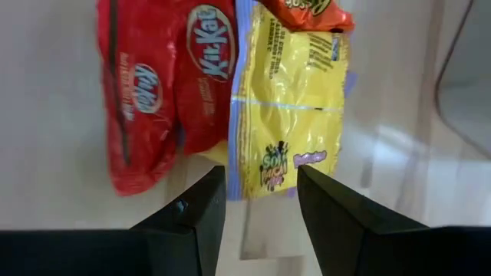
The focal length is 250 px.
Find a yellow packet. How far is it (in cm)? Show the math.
Location: (291, 115)
Edge pixels: (280, 191), (294, 32)
Span in the image = sqrt((294 - 280)^2 + (191 - 32)^2) = 160 px
True span ≈ 7.3 cm
Depth = focal length * true span / span in the image = 250 * 7.3 / 160 = 11.4 cm
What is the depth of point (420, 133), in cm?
17.8
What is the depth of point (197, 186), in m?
0.084
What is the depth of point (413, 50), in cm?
16.9
